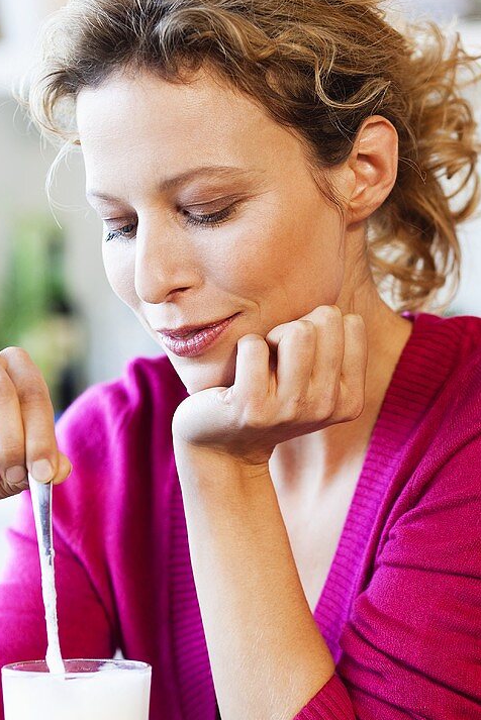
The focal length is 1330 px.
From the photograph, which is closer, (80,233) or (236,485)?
(236,485)

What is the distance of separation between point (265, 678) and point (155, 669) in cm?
44

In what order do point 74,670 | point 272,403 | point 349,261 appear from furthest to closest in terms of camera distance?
point 349,261
point 272,403
point 74,670

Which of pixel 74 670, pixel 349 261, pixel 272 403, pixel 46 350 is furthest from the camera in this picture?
pixel 46 350

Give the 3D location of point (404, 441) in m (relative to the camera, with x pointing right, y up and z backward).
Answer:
(0.16, -0.08, -1.34)

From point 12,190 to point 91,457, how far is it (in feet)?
5.49

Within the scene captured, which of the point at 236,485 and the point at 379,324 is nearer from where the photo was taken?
the point at 236,485

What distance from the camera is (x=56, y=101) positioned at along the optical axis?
4.72 feet

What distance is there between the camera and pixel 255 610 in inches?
42.7

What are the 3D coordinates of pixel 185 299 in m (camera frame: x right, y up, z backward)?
(-0.05, 0.05, -1.21)

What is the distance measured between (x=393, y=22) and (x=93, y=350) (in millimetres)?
1794

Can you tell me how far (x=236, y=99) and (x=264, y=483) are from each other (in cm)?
35

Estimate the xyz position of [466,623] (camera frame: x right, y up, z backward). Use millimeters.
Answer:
(184, -215, -1082)

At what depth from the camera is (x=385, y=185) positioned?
1.38 metres

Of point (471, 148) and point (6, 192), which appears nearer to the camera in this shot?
point (471, 148)

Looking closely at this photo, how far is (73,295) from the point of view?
3.15m

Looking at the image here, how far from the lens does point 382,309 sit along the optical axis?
4.87 ft

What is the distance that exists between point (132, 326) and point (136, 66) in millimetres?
1933

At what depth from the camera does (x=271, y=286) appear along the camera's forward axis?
4.02ft

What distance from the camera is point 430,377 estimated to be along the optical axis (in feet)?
4.56

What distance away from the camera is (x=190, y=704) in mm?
1434

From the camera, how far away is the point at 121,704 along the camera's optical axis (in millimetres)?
878

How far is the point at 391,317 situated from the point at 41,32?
0.49m
